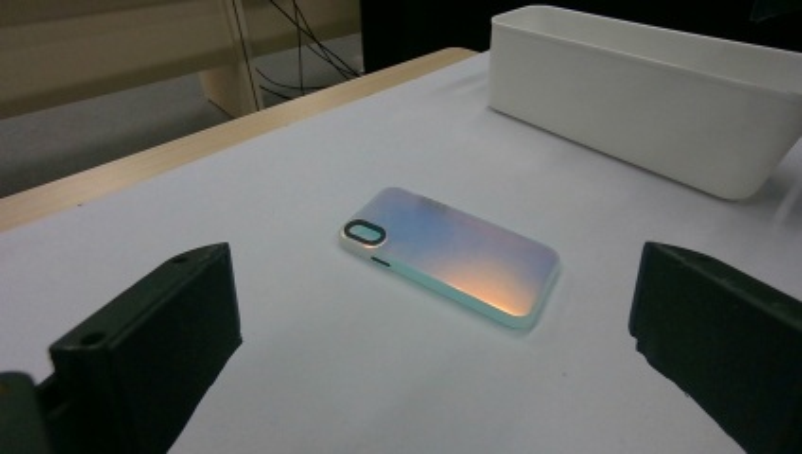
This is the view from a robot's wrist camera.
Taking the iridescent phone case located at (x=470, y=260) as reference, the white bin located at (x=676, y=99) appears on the right side in the photo.
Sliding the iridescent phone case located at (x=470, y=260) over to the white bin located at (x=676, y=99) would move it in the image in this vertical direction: up.
